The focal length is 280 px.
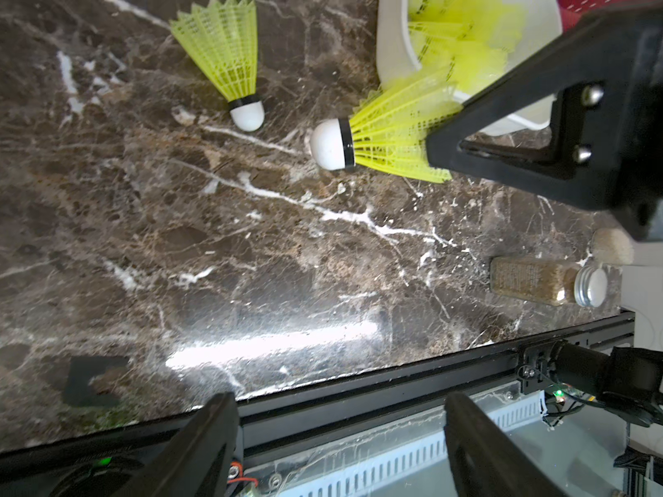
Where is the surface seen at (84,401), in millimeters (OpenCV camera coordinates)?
(-185, 107, 213)

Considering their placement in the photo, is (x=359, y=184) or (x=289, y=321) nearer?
(x=289, y=321)

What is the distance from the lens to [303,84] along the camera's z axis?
27.2 cm

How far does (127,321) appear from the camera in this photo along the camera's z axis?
8.75 inches

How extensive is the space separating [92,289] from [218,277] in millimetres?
86

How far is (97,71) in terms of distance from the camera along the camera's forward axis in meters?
0.208

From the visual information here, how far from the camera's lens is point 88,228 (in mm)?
210

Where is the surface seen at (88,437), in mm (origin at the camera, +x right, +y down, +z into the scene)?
(-183, 134, 215)

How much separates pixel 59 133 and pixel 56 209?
0.050 meters

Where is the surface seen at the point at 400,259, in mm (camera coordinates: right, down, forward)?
(83, 12, 328)

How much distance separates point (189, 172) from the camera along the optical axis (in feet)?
0.770

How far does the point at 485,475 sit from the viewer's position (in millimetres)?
69

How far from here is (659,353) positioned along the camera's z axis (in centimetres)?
35.7

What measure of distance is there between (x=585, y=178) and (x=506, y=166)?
0.030m

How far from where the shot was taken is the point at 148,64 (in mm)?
220

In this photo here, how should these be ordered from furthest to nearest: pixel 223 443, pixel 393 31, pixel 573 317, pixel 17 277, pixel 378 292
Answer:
1. pixel 573 317
2. pixel 378 292
3. pixel 393 31
4. pixel 17 277
5. pixel 223 443

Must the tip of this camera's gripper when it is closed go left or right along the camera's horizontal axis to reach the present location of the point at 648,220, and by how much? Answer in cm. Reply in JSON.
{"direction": "right", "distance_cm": 11.1}

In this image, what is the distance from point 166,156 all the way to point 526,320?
0.524 metres

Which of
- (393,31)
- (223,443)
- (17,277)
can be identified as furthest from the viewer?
(393,31)

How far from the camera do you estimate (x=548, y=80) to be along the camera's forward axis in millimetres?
106

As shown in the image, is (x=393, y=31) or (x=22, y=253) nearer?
(x=22, y=253)

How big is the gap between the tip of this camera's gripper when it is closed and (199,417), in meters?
0.043

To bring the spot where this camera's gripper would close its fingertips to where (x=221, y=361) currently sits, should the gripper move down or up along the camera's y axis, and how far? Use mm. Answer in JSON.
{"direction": "down", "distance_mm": 44}

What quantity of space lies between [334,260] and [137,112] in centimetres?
20.2

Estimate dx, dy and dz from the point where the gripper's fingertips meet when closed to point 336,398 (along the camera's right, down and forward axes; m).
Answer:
(0.003, 0.102, 0.205)

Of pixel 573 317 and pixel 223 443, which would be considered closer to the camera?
pixel 223 443

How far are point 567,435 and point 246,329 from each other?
1.999 ft
